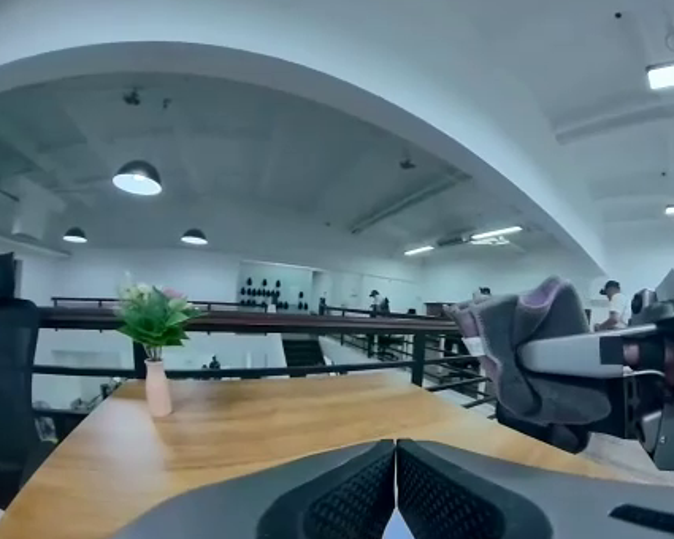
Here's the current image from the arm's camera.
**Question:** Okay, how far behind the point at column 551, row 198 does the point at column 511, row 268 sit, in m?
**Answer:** around 2.33 meters

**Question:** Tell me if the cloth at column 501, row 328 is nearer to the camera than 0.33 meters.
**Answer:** yep

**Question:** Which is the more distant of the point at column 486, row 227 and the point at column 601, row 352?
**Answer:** the point at column 486, row 227

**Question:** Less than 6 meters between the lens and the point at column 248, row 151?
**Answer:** yep

